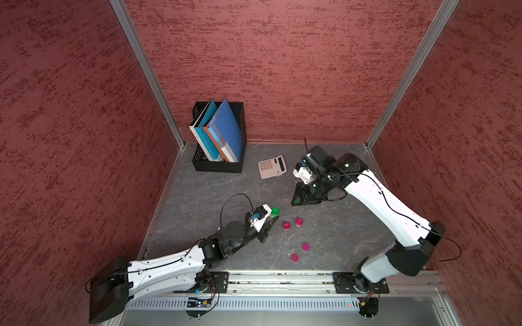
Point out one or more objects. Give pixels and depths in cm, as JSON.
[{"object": "pink calculator", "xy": [272, 167], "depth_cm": 109.1}, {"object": "blue book", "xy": [225, 129], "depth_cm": 106.3}, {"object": "pink paint jar", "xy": [286, 226], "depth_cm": 88.0}, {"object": "black mesh file holder", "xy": [201, 159], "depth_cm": 113.7}, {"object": "orange spine book", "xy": [206, 128], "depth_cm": 87.9}, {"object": "teal book", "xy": [210, 109], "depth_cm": 96.3}]
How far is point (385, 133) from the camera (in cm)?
111.8
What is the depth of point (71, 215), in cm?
56.3
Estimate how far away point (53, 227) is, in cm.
52.0
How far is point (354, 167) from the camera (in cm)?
48.0
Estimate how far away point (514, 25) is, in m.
0.54
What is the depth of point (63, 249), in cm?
54.5
